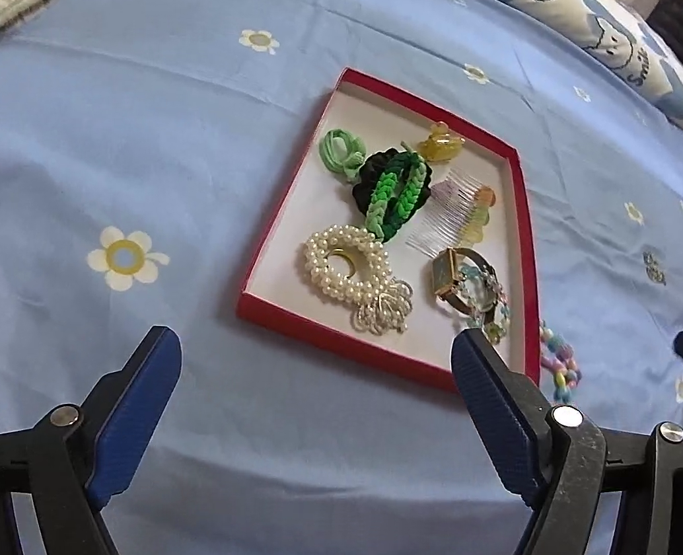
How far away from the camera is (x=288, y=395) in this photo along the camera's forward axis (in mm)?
224

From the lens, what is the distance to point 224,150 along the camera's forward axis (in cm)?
30.0

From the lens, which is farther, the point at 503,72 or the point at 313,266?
the point at 503,72

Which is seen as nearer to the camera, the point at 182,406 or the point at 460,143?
the point at 182,406

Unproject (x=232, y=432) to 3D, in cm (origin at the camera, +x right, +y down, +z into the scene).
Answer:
(-5.7, 8.4, 20.2)

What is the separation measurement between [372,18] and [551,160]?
1.054 feet

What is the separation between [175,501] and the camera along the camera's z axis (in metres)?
0.176

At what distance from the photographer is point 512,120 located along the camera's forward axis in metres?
0.489

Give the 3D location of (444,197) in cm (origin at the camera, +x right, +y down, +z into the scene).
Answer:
(9.3, -6.9, 35.2)

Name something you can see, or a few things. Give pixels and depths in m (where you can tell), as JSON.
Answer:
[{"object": "shallow red-rimmed tray", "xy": [448, 300], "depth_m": 0.293}, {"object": "pastel bead bracelet", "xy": [560, 361]}, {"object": "clear comb", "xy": [444, 220]}, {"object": "green braided band", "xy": [392, 193]}, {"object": "pearl hair tie", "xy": [345, 268]}]

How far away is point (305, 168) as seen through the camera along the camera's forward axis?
1.049 feet

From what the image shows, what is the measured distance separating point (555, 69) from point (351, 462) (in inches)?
32.24

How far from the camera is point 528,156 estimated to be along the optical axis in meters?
0.459

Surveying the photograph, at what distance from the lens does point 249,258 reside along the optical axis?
261 millimetres

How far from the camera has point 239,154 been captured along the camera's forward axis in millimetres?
303

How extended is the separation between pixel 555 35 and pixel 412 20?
498 millimetres

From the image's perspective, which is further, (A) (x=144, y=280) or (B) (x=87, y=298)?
(A) (x=144, y=280)

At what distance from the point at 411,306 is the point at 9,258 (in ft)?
0.890
